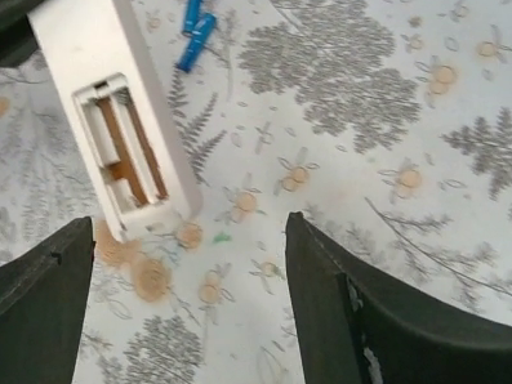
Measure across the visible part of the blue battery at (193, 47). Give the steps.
Actual size: about 4.3 cm
Edge pixels: (181, 70), (211, 14)
Size in the image = sqrt((211 - 181)^2 + (70 - 14)^2) = 64 px
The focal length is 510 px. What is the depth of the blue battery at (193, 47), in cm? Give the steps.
Distance from the camera = focal length * actual size / size in the image = 510 * 4.3 / 64 = 34.3 cm
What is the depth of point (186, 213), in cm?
18.6
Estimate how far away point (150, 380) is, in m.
0.32
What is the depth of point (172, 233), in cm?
33.1
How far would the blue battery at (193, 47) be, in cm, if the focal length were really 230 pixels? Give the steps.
Distance from the camera = focal length * actual size / size in the image = 230 * 4.3 / 64 = 15.5 cm
